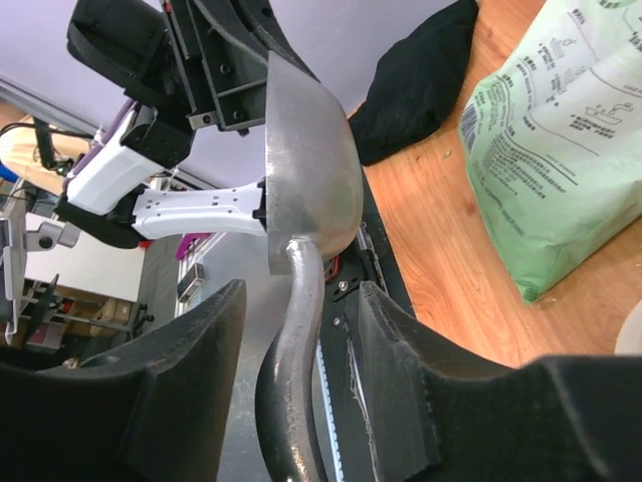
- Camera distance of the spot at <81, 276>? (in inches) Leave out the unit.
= 148.9
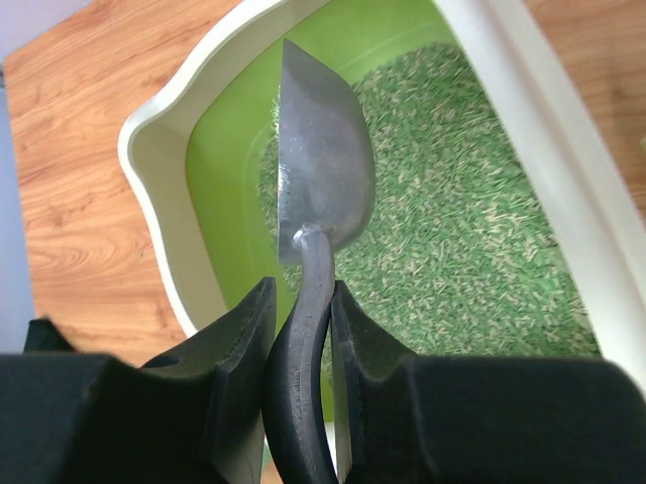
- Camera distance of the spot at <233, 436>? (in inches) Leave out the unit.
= 3.0
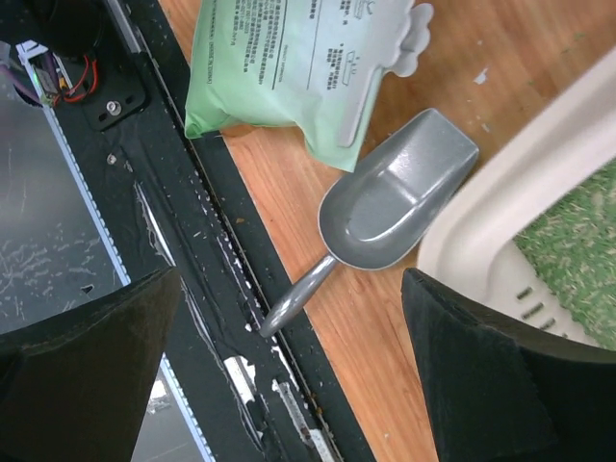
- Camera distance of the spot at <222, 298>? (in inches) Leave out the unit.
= 14.6
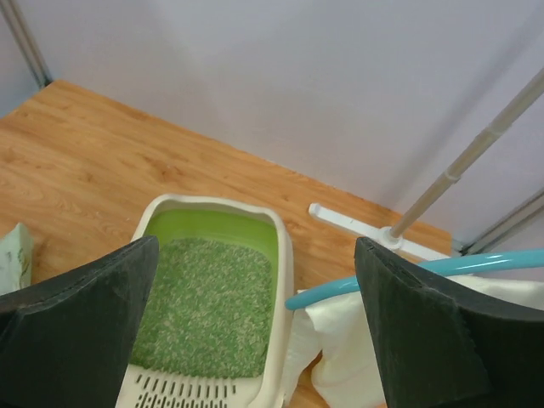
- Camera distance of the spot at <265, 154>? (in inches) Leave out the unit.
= 32.4
